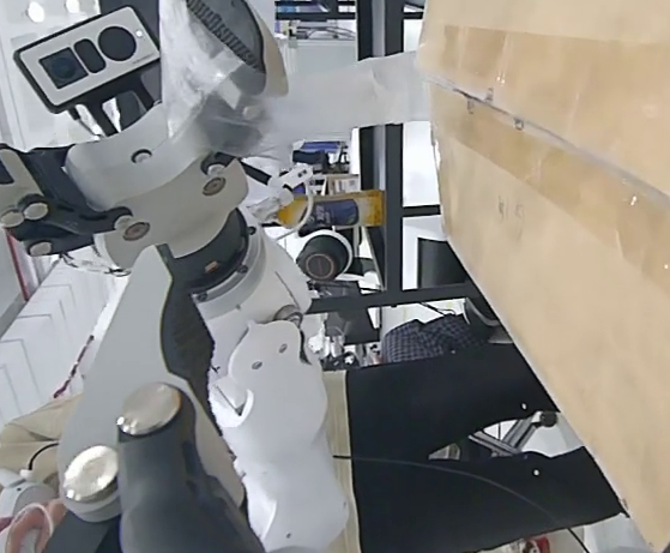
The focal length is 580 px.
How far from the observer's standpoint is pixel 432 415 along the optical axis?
1.013 m

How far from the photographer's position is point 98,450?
0.299ft

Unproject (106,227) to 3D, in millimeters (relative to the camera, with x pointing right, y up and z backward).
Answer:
(-93, 20, -270)

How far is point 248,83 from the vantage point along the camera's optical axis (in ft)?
0.788

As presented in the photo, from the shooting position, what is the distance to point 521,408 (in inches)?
40.61

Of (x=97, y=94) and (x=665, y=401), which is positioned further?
(x=97, y=94)

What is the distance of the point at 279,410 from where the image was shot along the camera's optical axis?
437 millimetres

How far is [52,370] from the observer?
5.178m

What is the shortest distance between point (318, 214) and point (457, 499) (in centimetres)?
50.8

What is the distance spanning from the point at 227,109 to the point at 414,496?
2.727 feet

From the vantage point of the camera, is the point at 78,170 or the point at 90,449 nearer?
the point at 90,449

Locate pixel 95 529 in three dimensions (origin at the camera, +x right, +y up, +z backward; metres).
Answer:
(-0.030, -0.032, -0.088)

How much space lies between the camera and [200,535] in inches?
2.97

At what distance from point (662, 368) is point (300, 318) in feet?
0.960

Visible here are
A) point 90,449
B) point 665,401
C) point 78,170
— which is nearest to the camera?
point 90,449

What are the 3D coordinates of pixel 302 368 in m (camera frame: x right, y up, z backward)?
(-0.020, -0.065, -0.431)

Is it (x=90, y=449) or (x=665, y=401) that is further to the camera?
(x=665, y=401)

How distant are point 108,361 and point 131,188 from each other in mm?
183

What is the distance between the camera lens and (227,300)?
0.358m

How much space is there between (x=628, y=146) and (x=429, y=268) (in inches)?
57.08

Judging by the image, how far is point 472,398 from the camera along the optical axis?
1.017 meters

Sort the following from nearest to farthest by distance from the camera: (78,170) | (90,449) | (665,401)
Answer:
(90,449), (665,401), (78,170)

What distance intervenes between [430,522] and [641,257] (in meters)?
0.889
